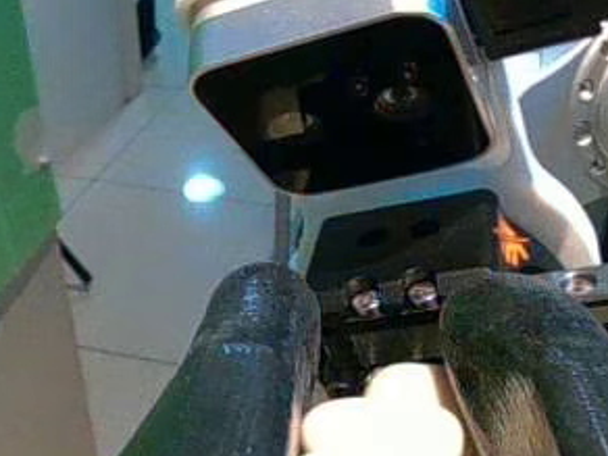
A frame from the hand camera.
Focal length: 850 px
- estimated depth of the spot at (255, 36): 0.126 metres
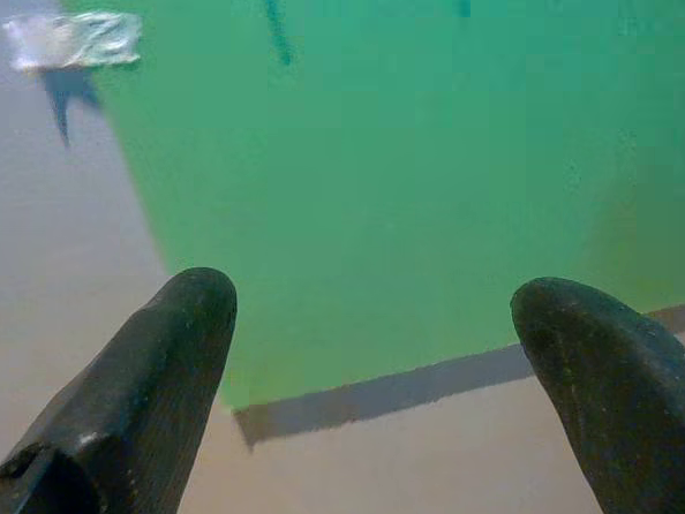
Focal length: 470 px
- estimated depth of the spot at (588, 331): 0.078 metres
